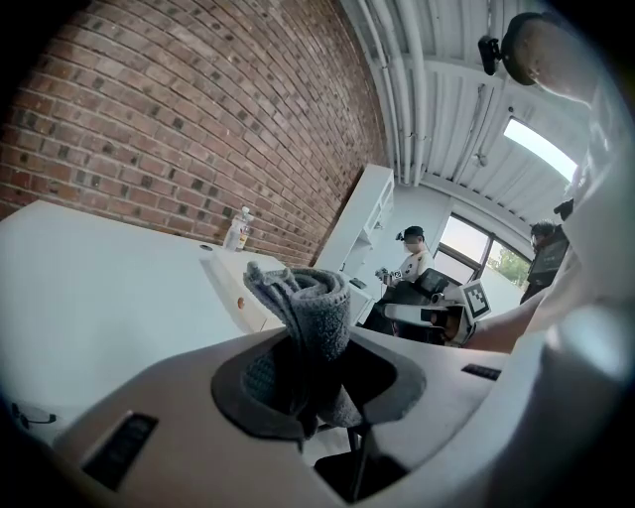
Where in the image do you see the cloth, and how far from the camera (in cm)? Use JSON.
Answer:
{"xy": [304, 308], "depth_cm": 6.9}

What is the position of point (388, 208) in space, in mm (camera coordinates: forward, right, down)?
(1752, 917, -579)

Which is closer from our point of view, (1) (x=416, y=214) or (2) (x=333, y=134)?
(2) (x=333, y=134)

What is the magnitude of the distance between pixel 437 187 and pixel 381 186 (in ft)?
5.587

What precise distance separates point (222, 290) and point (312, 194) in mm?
904

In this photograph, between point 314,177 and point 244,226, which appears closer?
point 244,226

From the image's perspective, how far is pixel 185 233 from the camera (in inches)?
20.98

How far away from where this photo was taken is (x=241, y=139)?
1.733ft

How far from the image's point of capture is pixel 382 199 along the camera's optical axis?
1366 mm

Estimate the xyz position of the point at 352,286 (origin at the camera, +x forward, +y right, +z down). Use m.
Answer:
(1.383, 0.347, 0.304)

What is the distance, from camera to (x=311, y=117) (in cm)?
71.2

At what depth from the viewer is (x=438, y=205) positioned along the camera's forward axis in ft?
6.805

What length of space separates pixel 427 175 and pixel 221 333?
3228mm

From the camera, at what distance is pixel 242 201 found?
69.3cm

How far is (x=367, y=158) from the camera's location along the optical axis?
1.433 m

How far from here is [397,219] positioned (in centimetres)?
228.8

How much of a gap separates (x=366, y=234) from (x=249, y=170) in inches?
46.83

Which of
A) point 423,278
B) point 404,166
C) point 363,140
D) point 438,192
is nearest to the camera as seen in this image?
point 423,278
